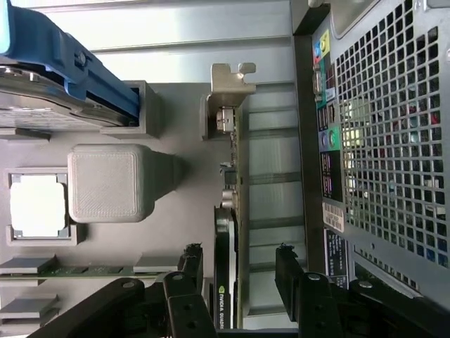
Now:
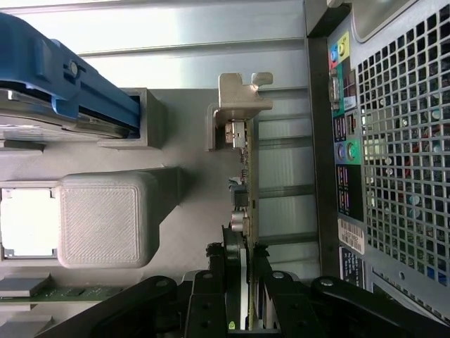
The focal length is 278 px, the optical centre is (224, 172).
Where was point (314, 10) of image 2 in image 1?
[298, 10]
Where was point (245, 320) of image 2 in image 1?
[234, 284]
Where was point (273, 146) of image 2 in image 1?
[262, 136]
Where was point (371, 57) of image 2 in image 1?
[346, 51]
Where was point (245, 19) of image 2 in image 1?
[236, 18]
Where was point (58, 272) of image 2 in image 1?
[63, 252]
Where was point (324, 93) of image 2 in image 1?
[309, 86]
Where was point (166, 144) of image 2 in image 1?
[163, 134]
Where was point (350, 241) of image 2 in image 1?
[332, 222]
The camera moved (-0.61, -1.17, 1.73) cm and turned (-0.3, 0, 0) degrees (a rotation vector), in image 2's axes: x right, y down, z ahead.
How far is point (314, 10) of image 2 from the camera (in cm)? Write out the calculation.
Match in image 1: (298, 10)
Lens distortion: small
Corrected for the turn = (298, 10) rotated by (0.3, 0, 0) degrees = (298, 8)
Shift in x = 298 - 314 = -16 px
Pixels from centre = 298 - 224 = 74 px
Depth = (focal length * move right - pixels from centre * move ahead) / shift = (278 * (-0.61) - 74 * 1.73) / (-16) = (-169.58 - 128.02) / (-16) = -297.6 / (-16) = 18.6 cm
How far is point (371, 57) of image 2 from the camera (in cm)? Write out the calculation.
Match in image 1: (346, 51)
Lens distortion: small
Corrected for the turn = (346, 51) rotated by (0.3, 0, 0) degrees = (346, 49)
Shift in x = 346 - 371 = -25 px
Pixels from centre = 346 - 224 = 122 px
Depth = (focal length * move right - pixels from centre * move ahead) / shift = (278 * (-0.61) - 122 * 1.73) / (-25) = (-169.58 - 211.06) / (-25) = -380.64 / (-25) = 15.2 cm
